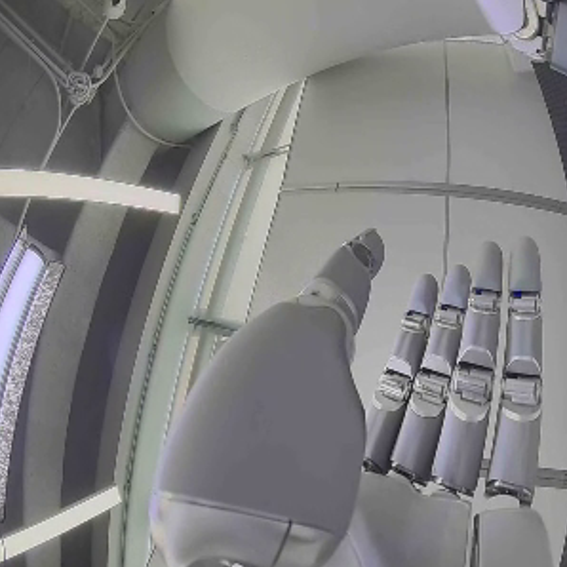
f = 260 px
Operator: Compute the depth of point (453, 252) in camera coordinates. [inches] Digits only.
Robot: 30.1
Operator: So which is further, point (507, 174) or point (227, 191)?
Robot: point (227, 191)
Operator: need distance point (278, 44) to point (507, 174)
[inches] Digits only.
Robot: 43.9
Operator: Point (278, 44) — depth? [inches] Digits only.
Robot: 43.3
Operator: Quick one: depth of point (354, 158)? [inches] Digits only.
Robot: 43.1
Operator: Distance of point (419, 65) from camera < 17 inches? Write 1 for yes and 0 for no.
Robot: 0
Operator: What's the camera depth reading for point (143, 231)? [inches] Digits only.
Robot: 67.1
